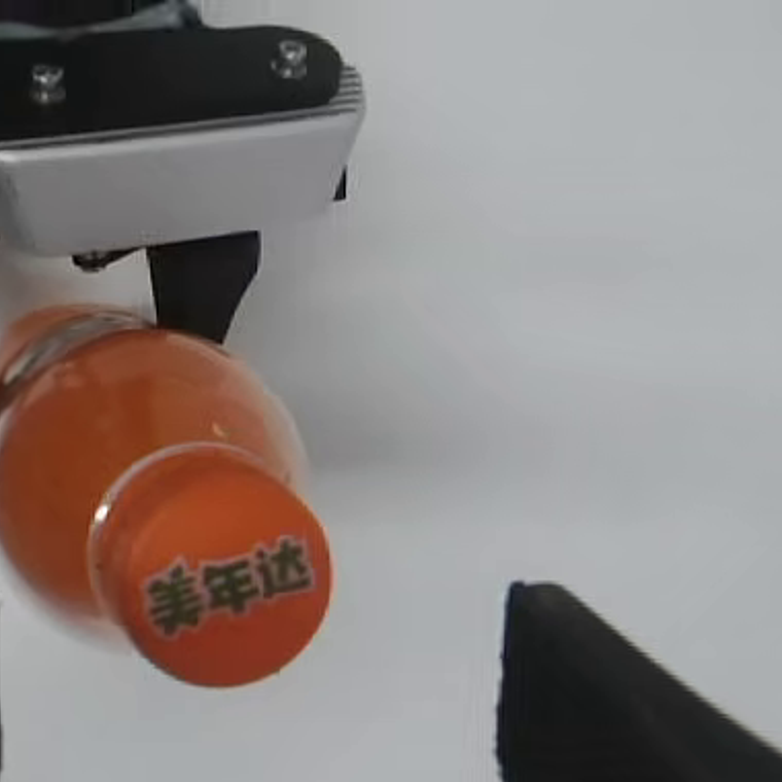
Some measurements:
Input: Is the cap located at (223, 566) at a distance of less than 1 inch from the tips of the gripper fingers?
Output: yes
